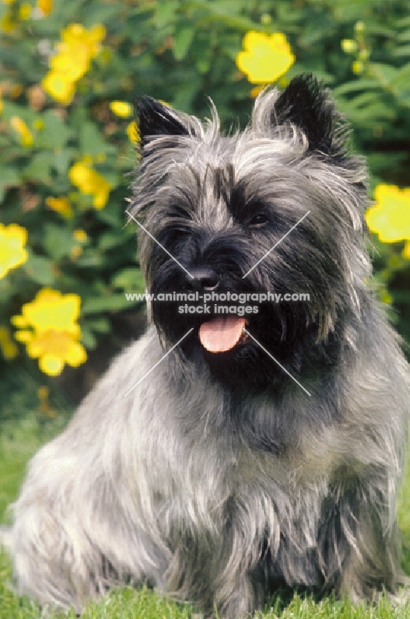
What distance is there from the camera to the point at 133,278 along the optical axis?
399 centimetres

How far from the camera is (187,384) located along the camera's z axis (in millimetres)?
2533

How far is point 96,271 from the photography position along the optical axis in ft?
14.1

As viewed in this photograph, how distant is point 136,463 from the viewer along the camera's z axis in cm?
271

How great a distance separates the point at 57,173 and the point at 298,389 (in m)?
2.09

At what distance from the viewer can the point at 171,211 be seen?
7.92ft

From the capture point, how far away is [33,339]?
13.2 feet

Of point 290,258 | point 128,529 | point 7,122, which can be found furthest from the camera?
point 7,122

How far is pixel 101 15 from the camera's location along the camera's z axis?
3.95m

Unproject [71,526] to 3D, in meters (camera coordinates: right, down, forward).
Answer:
(-0.42, 0.68, 2.91)

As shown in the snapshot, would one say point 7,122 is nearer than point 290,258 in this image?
No

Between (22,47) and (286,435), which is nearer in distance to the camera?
(286,435)

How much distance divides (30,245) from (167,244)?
200 cm

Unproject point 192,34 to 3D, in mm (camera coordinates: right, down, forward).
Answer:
(-48, -1063, 3574)

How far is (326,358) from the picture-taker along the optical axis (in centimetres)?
245

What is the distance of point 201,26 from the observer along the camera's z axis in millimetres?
3727

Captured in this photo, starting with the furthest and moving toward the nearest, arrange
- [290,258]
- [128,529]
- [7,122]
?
[7,122], [128,529], [290,258]

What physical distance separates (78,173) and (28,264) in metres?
0.45

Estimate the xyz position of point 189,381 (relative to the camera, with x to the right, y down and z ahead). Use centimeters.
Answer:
(-4, 20, 252)

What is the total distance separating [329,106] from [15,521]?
1.68 metres

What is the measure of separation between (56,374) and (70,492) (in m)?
1.48

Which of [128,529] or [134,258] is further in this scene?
[134,258]

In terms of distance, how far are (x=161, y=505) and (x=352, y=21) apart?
7.33ft
